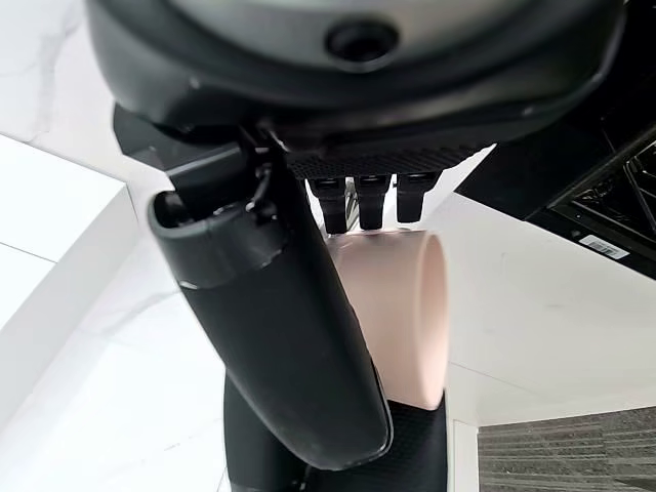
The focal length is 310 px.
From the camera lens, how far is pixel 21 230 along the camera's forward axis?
2.354ft

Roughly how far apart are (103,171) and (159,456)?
0.792 meters

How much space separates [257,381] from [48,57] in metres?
0.863

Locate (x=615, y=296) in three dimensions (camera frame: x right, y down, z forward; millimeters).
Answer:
(386, 52, 406)

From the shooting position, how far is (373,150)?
0.065 m

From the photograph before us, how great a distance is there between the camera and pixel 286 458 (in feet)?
0.437

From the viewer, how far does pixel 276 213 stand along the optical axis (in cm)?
6.4

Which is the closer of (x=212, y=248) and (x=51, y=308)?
(x=212, y=248)

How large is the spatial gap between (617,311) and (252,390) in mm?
544

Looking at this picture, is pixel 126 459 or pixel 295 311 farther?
pixel 126 459

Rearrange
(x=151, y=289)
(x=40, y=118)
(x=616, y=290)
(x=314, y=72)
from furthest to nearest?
(x=151, y=289)
(x=40, y=118)
(x=616, y=290)
(x=314, y=72)

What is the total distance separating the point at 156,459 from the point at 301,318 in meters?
1.047

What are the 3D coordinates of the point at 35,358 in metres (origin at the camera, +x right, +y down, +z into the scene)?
(-0.715, 0.249, 0.758)

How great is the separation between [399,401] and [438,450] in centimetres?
2.5

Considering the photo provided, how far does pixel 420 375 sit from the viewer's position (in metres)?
0.137

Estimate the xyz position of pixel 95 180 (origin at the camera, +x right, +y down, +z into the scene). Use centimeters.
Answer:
(-61.0, -20.3, 82.3)

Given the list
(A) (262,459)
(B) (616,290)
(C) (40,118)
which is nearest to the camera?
(A) (262,459)

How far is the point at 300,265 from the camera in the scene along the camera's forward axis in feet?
0.231

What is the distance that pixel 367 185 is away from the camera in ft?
0.440

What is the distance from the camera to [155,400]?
890 millimetres

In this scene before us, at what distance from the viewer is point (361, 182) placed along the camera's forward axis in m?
0.134

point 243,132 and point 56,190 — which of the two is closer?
point 243,132

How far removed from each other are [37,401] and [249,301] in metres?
1.101
